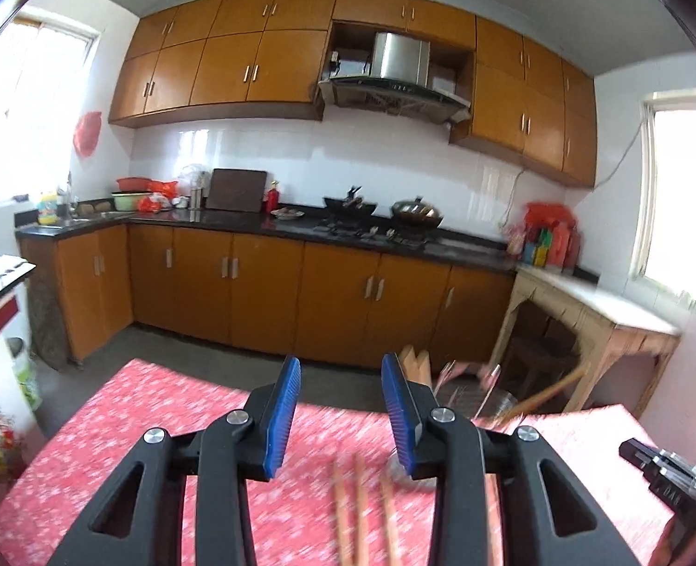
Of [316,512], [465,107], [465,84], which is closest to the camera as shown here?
[316,512]

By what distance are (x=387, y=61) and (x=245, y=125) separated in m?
1.055

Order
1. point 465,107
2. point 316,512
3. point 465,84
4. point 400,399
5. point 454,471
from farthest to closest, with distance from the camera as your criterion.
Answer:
point 465,84, point 465,107, point 316,512, point 400,399, point 454,471

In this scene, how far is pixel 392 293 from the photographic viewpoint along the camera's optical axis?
1.447 metres

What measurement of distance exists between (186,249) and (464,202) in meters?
1.799

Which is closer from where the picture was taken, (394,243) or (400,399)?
(400,399)

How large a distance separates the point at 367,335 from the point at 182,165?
1.809 m

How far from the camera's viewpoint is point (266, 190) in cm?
181.7

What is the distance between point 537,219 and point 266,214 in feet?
6.249

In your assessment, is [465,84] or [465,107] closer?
[465,107]

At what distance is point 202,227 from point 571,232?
2343 mm

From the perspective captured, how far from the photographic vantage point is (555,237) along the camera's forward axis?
1.550m

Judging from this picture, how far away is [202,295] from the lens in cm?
145.8

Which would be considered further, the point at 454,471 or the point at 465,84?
the point at 465,84

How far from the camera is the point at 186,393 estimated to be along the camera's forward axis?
40.6 cm

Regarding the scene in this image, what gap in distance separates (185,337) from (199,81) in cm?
164.5

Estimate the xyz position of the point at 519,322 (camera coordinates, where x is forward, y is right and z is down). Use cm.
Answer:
(143.9, 99.6, 22.5)

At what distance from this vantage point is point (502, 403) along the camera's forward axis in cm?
31.9

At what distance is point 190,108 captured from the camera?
1.363 metres

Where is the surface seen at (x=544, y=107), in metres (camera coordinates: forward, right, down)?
(1.279, 1.300, -1.166)

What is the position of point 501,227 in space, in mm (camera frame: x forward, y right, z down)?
(1885, 1138, -415)

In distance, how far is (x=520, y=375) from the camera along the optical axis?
1.286 meters

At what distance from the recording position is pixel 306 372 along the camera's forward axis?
153.5cm
